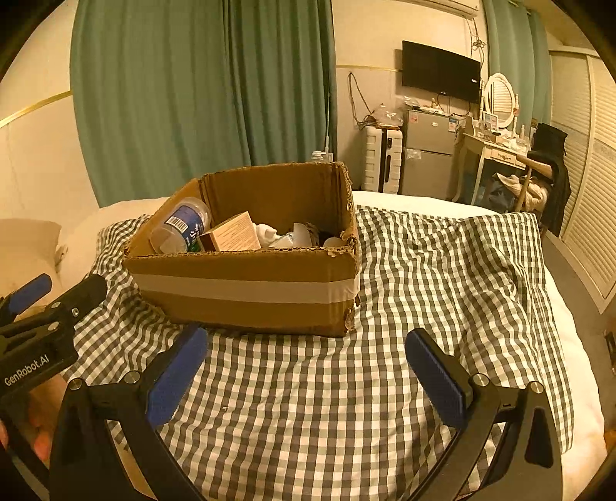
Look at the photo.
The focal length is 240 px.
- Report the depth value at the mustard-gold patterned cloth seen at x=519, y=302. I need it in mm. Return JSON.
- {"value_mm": null}
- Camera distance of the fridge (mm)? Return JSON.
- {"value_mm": 1443}
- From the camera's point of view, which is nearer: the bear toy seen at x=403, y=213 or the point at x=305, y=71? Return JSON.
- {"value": null}
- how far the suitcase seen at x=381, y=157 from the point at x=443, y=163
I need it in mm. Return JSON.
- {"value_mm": 489}
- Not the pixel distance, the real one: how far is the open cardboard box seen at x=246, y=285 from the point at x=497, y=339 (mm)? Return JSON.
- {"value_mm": 286}
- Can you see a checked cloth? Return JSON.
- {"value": true}
